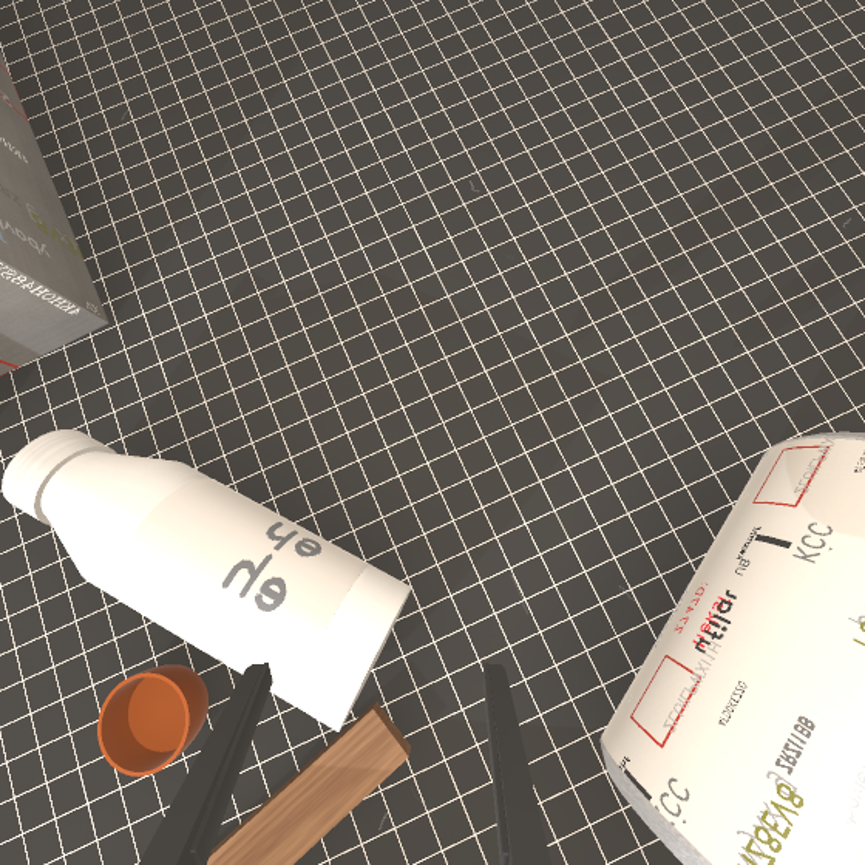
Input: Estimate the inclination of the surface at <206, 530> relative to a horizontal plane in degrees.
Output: 33
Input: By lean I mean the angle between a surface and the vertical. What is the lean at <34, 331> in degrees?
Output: 0
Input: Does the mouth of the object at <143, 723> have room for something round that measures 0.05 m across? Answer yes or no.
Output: No
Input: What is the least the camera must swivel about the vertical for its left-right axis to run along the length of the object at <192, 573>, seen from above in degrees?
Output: 27
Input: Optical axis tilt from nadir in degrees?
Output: 12
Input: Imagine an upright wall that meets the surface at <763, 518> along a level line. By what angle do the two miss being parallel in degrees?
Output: 12
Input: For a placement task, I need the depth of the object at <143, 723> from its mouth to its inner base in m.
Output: 0.01
